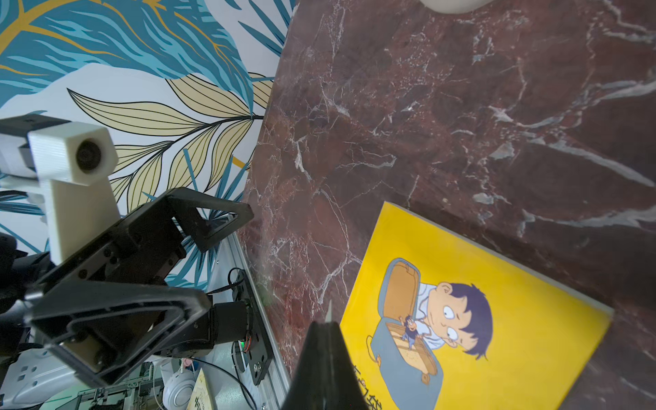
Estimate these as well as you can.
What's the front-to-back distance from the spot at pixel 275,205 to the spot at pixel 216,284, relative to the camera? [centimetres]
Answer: Approx. 23.2 cm.
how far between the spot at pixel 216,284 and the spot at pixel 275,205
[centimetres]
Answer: Approx. 38.7 cm.
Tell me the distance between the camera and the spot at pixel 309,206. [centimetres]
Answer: Approx. 34.2 cm.
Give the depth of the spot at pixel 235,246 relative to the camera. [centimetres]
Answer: Approx. 58.6 cm.
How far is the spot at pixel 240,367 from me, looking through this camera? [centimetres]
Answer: Approx. 44.8 cm.
